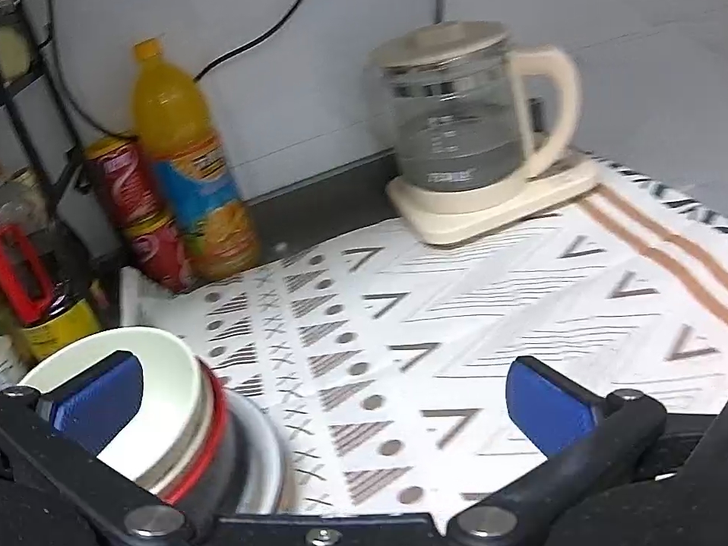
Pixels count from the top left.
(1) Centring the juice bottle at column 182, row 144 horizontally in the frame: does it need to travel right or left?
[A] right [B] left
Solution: A
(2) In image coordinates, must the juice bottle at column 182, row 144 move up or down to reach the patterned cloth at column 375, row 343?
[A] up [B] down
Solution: B
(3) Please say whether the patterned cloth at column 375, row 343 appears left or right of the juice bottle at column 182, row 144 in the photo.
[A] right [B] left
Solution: A
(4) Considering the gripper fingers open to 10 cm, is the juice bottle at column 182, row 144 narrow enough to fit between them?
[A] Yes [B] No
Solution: A
